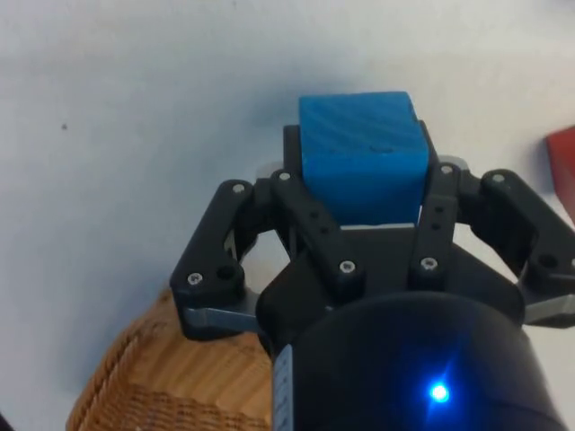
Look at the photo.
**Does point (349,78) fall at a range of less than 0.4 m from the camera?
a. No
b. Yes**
b.

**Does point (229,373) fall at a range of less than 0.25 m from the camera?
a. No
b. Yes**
a.

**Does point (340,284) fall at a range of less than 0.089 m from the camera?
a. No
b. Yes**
a.

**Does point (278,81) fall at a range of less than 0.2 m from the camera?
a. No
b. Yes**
a.

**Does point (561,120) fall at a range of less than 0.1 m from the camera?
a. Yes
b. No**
b.

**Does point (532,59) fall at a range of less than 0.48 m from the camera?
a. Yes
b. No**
a.

